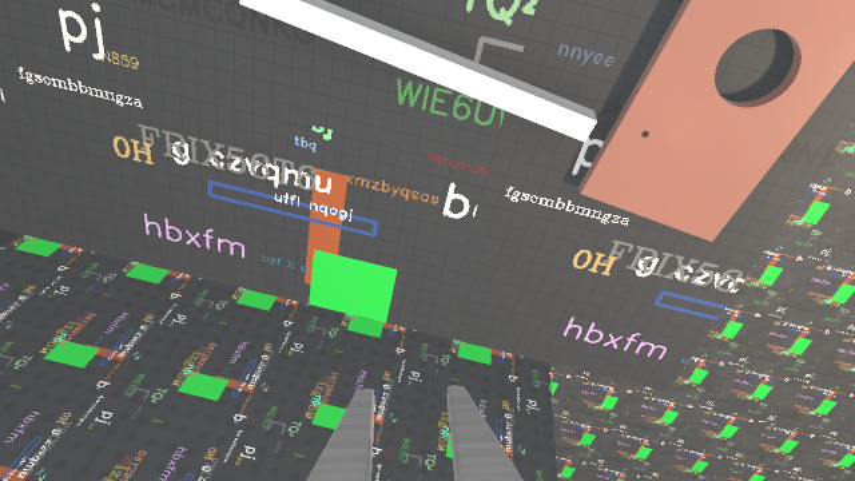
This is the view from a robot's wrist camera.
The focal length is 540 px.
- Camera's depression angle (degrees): 56 deg
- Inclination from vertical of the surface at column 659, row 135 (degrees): 90 deg
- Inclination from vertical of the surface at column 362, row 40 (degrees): 90 deg
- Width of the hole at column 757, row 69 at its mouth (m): 0.043 meters
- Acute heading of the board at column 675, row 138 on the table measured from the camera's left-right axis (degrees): 72 deg
